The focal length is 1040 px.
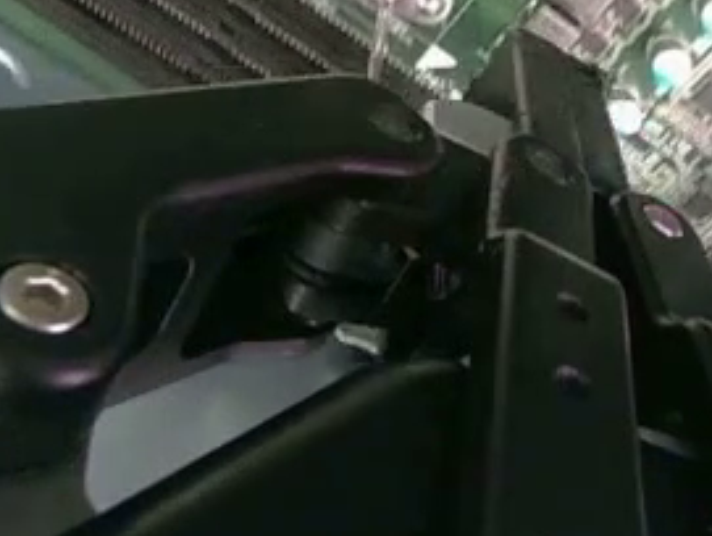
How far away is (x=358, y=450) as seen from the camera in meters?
0.078

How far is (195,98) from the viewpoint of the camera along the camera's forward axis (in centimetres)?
10.0

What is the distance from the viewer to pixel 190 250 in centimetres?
9.4

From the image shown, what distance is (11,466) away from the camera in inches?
2.91

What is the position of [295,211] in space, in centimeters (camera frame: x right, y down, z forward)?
(-0.6, -0.6, 10.5)

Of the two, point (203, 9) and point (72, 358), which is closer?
point (72, 358)

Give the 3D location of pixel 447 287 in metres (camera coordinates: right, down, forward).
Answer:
(0.009, 0.002, 0.106)

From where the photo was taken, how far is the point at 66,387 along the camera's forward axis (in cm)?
7.1

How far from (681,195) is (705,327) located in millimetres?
136

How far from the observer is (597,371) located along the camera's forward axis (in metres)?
0.085

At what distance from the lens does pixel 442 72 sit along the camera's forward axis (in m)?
0.220

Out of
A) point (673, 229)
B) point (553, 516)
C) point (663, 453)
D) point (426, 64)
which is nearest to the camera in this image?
point (553, 516)

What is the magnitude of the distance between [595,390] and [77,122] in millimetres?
49

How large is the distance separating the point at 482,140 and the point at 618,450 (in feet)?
0.187

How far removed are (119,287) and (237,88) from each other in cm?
3.3

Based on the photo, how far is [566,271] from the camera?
9.6cm

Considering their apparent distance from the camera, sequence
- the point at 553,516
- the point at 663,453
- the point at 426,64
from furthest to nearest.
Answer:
the point at 426,64
the point at 663,453
the point at 553,516

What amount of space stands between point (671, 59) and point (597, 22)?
1.7 centimetres

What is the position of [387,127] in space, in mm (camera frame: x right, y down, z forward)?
(3, -15, 110)

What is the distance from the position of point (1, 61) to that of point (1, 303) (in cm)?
17.3

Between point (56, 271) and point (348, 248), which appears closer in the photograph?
point (56, 271)

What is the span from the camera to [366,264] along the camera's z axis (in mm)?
110

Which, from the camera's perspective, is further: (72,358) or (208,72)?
(208,72)
